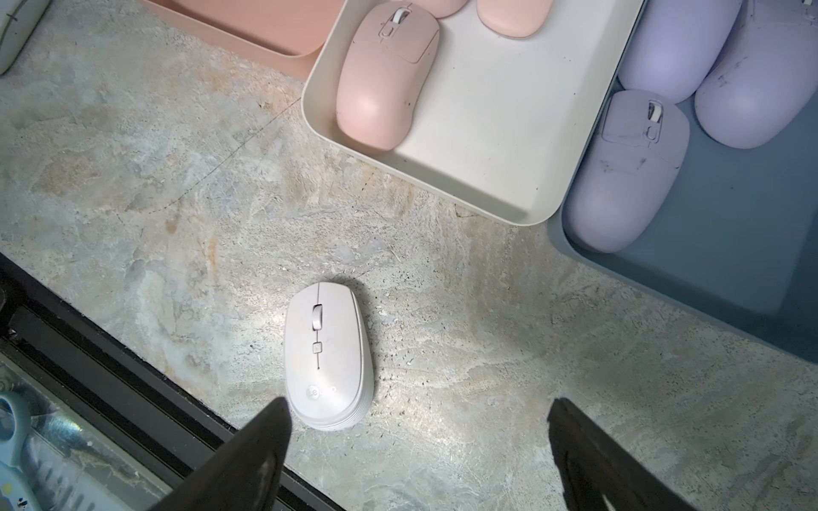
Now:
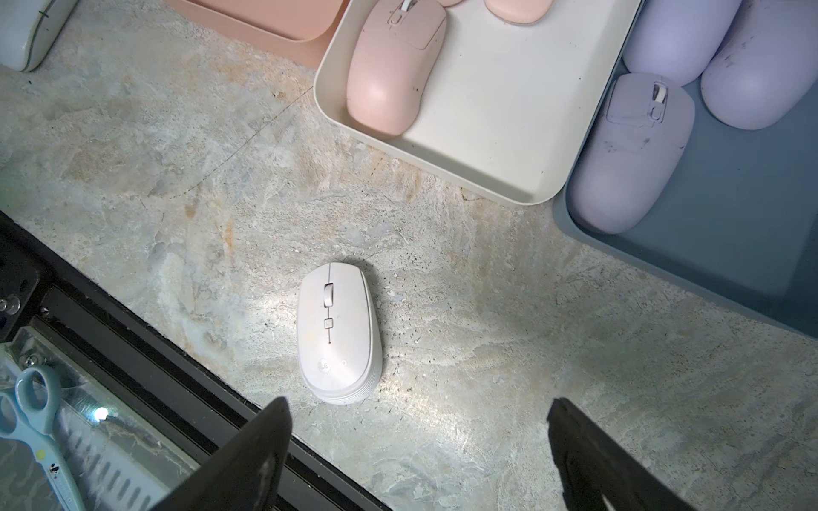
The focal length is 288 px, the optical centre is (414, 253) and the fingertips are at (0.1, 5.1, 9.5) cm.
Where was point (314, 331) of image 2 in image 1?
[302, 355]
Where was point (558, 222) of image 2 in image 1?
[553, 240]
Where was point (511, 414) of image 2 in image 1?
[506, 437]
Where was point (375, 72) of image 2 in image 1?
[365, 85]
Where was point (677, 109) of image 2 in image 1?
[672, 128]
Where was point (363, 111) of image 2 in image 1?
[353, 125]
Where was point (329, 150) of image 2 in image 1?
[318, 164]
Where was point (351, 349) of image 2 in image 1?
[341, 374]
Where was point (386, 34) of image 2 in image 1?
[377, 46]
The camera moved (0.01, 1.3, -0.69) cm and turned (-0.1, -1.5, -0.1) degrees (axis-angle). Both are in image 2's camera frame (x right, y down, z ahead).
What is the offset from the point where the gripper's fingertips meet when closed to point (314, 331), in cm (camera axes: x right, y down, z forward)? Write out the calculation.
Same point in image 1: (302, 355)
Lens distortion: small
Corrected for the turn = (302, 355) rotated by (0.1, 1.5, 0.1) degrees = (310, 353)
Parallax in y = 353 - 331 = 22 px
Pixels from centre = 353 - 253 = 100 px
Depth = (focal length * move down - pixels from centre * move ahead) / parallax = (288 * 1.3 - 100 * (-0.69)) / 22 = (374.4 - (-69)) / 22 = 443.4 / 22 = 20.2 cm
Right of the camera ≈ -7.0 cm
Down from the camera ≈ 5.1 cm
Offset = (right, down, depth) - fingertips = (-7.0, 5.1, 20.2) - (0.1, 5.1, 9.5) = (-7.1, 0.0, 10.7) cm
Between the fingers? no
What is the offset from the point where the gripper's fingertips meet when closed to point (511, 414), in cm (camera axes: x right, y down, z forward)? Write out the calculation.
Same point in image 1: (506, 437)
Lens distortion: small
Corrected for the turn = (506, 437) rotated by (0.1, 1.5, 0.1) degrees = (514, 438)
Parallax in y = 438 - 414 = 24 px
Pixels from centre = 438 - 253 = 185 px
Depth = (focal length * move down - pixels from centre * move ahead) / parallax = (288 * 1.3 - 185 * (-0.69)) / 24 = (374.4 - (-127.65)) / 24 = 502.05 / 24 = 20.9 cm
Right of the camera ≈ 7.0 cm
Down from the camera ≈ 10.9 cm
Offset = (right, down, depth) - fingertips = (7.0, 10.9, 20.9) - (0.1, 5.1, 9.5) = (6.9, 5.8, 11.4) cm
Between the fingers? no
